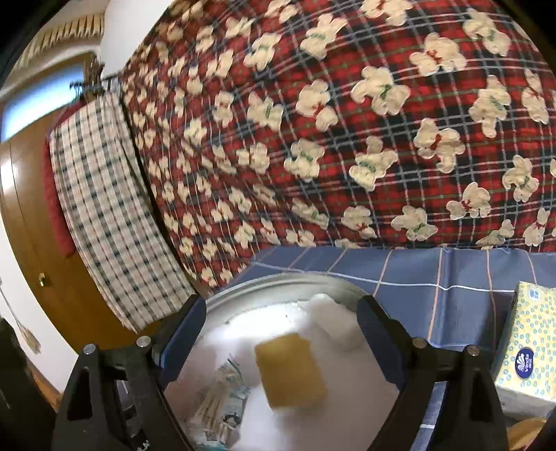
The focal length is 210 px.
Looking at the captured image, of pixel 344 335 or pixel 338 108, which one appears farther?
pixel 338 108

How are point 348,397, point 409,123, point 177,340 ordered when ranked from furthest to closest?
point 409,123 > point 348,397 > point 177,340

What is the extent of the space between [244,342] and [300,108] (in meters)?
0.34

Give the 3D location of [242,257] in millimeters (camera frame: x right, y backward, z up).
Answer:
(-115, -636, -57)

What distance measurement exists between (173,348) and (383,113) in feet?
1.01

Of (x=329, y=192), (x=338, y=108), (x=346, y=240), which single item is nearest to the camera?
(x=338, y=108)

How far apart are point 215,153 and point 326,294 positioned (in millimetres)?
360

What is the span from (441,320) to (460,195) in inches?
6.69

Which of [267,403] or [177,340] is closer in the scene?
[177,340]

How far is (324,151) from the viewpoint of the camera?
299 mm

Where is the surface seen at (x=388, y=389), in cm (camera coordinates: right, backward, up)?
(9.9, -14.0, -13.8)

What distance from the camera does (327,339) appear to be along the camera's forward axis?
22.5 cm

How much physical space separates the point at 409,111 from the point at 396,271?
22.8 centimetres

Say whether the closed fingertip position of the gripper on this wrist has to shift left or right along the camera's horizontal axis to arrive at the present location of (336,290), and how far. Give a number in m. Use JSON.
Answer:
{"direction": "right", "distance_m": 0.065}

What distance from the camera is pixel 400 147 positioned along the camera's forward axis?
23.2 cm

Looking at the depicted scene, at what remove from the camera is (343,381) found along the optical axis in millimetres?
169

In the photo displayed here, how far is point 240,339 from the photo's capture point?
26.3 centimetres

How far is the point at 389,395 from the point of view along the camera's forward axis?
13.4 cm

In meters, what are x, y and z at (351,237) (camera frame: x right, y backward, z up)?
(0.132, -0.381, 0.002)

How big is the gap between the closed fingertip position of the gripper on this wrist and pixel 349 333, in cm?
13.4

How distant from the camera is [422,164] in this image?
227mm

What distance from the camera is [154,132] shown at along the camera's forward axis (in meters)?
0.57

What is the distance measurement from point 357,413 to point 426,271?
0.723 feet

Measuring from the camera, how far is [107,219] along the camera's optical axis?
61.6 centimetres

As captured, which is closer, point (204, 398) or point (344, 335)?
point (204, 398)

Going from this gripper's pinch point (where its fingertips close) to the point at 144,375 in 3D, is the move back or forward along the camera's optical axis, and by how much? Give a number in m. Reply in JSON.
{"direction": "back", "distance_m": 0.080}

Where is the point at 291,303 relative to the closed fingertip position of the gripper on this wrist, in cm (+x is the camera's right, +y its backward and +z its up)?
(1.5, -16.4, -5.4)
